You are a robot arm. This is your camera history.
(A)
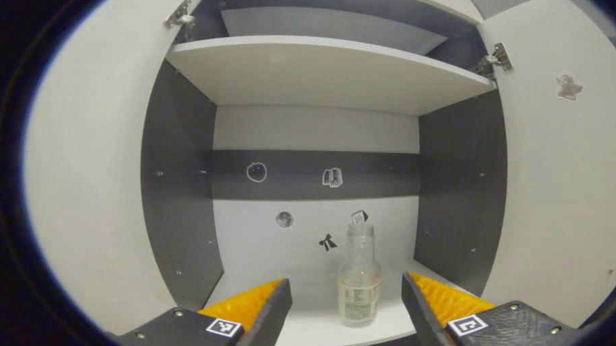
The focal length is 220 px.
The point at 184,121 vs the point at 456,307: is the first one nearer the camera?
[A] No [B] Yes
[A]
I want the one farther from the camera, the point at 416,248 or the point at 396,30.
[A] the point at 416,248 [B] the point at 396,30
[A]
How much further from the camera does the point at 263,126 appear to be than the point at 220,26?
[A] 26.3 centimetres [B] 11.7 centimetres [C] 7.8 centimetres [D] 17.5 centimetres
[D]
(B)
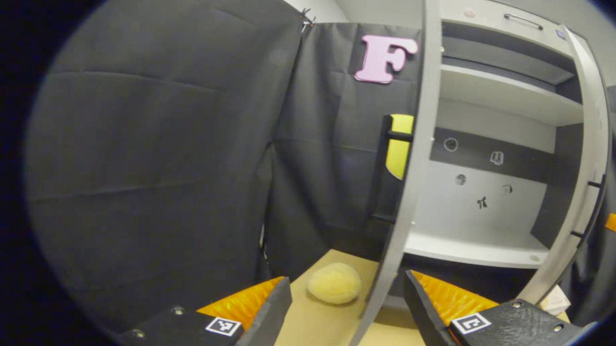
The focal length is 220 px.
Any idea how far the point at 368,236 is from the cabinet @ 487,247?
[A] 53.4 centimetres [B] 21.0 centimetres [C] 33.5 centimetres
[A]
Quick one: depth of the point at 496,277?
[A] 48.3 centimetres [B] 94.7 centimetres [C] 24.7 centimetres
[A]
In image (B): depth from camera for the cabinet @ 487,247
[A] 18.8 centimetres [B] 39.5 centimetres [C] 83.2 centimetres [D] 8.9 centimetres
[B]
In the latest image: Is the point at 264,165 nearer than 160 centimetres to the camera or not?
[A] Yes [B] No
[A]
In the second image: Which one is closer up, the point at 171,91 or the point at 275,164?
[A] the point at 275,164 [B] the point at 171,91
[B]
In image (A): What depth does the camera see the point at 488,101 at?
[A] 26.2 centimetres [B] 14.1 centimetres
[A]
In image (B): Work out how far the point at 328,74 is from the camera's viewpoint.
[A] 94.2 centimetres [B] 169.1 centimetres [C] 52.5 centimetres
[A]
